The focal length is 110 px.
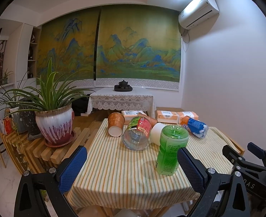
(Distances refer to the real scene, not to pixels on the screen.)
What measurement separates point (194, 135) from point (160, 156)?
0.957 feet

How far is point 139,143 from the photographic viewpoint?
12.76 inches

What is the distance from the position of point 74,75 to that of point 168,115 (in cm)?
182.9

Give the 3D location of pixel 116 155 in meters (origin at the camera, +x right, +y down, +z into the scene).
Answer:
(-0.049, 0.141, 0.312)

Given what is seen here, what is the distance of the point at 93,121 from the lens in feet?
4.162

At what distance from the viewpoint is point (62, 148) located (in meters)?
0.332

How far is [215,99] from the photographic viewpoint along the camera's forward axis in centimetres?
102.4

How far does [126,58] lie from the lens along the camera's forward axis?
1.710m

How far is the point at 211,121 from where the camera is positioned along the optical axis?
1.075m

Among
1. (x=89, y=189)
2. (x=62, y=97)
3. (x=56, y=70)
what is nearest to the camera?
(x=89, y=189)

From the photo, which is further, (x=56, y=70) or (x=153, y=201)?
(x=56, y=70)

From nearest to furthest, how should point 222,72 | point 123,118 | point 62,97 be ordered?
point 62,97
point 123,118
point 222,72

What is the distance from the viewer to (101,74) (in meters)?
1.777

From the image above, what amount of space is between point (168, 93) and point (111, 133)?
67.84 inches

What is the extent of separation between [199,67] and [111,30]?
5.059 feet

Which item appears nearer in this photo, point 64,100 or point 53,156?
point 53,156

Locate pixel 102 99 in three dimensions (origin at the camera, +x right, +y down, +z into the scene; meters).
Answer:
(-0.348, -0.102, 1.195)

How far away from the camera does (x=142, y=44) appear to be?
1.642 m

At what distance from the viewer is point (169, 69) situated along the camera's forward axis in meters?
1.782

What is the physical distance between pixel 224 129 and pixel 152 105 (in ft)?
2.842

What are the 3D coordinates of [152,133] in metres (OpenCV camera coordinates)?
(0.066, 0.080, 0.351)

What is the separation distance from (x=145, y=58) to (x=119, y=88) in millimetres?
776

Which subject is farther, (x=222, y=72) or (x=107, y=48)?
(x=107, y=48)
